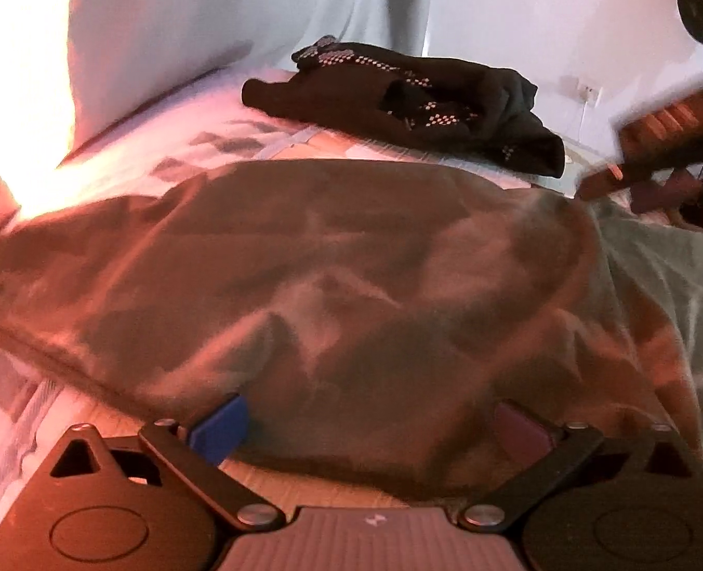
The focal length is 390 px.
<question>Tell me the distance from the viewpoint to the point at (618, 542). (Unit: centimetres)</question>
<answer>3.9 centimetres</answer>
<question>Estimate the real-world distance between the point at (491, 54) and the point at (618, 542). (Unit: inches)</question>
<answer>54.1 inches</answer>
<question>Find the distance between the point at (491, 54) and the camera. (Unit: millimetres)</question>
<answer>1073 millimetres</answer>
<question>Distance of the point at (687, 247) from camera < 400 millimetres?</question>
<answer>yes</answer>
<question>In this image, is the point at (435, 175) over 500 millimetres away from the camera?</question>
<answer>no</answer>
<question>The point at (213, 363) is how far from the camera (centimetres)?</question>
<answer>14.9 centimetres</answer>
